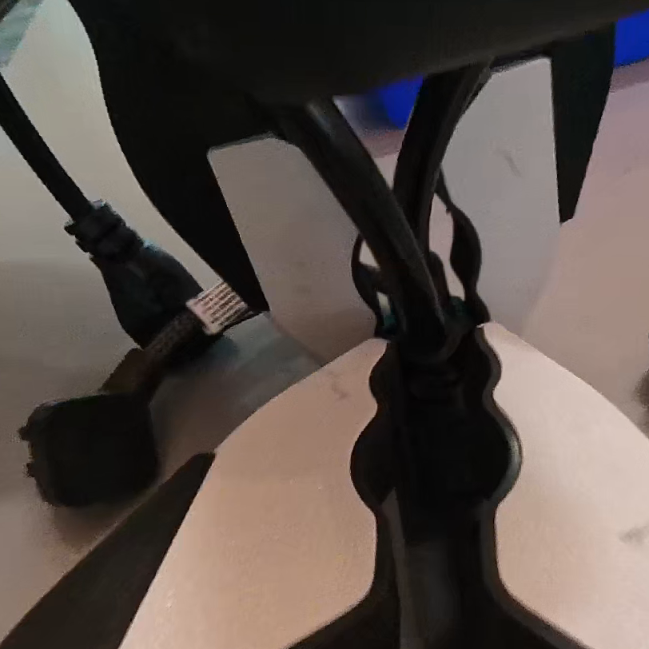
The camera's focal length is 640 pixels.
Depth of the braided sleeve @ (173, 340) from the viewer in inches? 9.4
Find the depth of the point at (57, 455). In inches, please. 8.3
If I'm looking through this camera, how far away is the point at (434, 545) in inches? 7.1
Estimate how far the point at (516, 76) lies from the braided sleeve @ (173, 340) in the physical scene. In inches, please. 6.0
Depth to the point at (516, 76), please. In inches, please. 5.1
